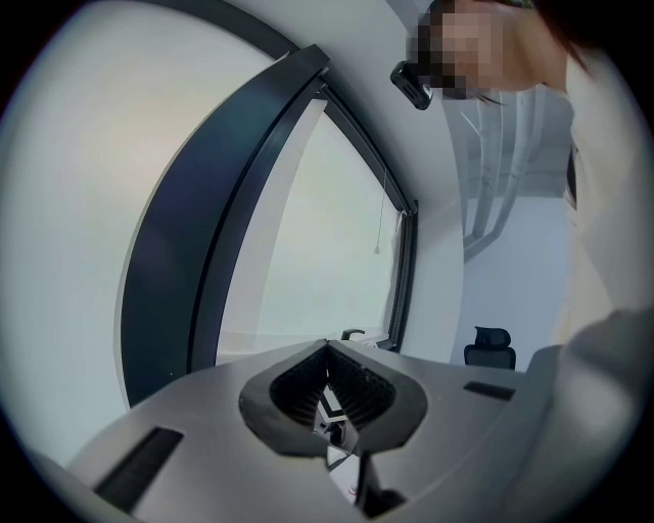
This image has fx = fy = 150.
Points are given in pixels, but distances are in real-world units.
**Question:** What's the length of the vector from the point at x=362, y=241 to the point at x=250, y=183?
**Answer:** I get 44.7 cm.

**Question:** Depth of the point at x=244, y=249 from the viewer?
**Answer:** Estimated at 27.2 cm.

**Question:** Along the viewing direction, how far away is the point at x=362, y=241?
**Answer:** 56.8 cm, roughly.

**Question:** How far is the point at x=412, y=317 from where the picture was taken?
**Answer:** About 72.4 cm from the camera.

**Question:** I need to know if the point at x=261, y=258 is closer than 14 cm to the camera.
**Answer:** no

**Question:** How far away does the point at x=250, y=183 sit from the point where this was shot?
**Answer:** It's about 19.4 cm away.

